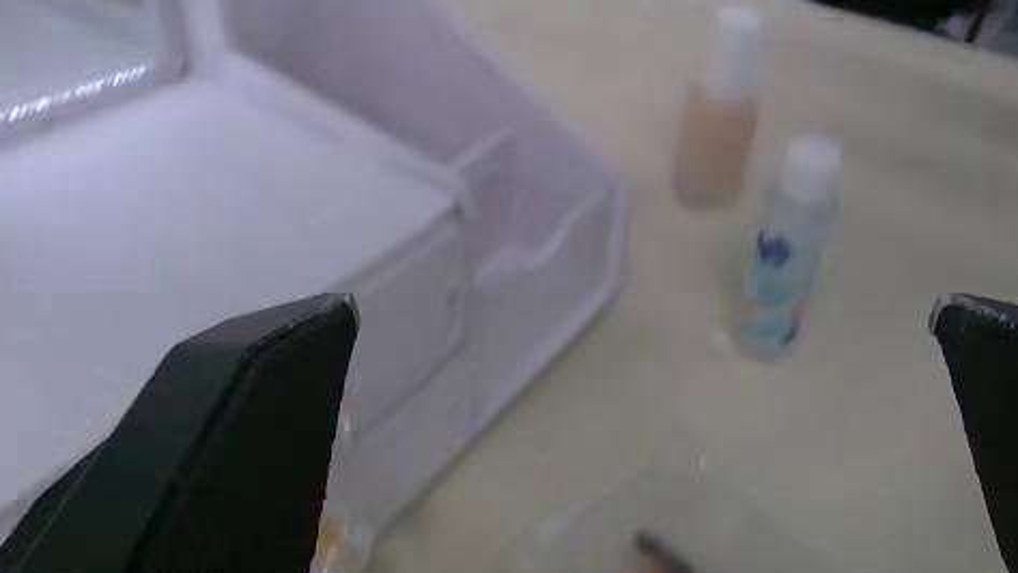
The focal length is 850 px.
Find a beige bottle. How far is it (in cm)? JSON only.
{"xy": [709, 160], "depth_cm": 48.3}
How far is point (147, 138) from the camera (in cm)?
30.9
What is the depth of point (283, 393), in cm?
7.7
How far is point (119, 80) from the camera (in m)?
0.302
